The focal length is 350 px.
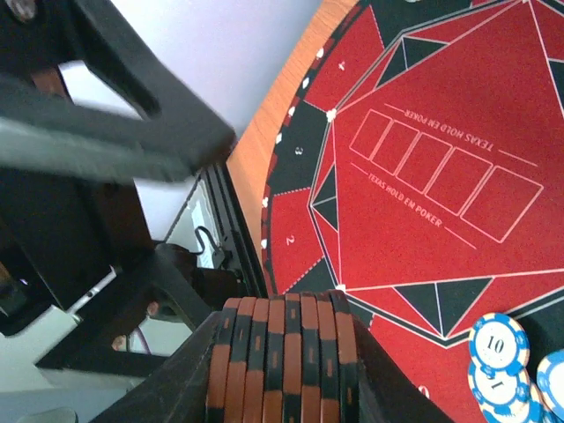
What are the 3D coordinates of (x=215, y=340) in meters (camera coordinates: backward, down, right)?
(-0.067, 0.026, -0.013)

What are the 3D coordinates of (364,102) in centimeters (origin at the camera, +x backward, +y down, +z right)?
(-37.3, -11.6, 9.0)

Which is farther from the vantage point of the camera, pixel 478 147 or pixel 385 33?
pixel 385 33

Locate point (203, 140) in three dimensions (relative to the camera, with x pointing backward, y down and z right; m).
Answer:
(-0.065, -0.013, -0.015)

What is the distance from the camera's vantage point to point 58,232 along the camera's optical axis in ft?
0.431

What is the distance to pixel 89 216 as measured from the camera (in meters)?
0.141

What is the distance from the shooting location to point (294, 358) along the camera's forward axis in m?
0.068

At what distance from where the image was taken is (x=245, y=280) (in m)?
0.474

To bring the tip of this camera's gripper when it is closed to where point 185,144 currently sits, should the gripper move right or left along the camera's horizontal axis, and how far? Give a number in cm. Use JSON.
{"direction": "left", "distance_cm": 1.9}

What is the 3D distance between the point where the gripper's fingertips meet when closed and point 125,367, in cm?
7.2

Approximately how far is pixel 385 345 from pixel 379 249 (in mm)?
83

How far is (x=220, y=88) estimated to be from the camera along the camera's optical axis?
60.1 centimetres

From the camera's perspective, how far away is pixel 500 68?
0.859 feet

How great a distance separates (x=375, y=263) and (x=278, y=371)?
10.70 inches

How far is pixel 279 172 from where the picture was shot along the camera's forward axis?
0.476 meters

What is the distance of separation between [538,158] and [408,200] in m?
0.100

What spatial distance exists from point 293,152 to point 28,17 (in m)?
0.383

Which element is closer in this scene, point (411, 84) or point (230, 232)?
point (411, 84)

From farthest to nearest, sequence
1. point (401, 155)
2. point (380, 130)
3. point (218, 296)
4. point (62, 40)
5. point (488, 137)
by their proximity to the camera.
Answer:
point (218, 296), point (380, 130), point (401, 155), point (488, 137), point (62, 40)

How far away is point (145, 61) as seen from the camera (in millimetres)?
80

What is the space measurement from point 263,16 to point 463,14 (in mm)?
335

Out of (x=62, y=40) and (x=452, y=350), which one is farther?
(x=452, y=350)

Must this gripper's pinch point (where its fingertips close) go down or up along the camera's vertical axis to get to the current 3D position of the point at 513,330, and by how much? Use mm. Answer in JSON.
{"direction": "down", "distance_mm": 42}

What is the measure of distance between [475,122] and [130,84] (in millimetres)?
269

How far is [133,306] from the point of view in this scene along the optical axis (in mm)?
149

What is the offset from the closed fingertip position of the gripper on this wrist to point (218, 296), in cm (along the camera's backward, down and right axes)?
(-35.0, 7.9, -8.2)

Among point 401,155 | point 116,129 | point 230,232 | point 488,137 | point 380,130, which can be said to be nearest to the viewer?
point 116,129
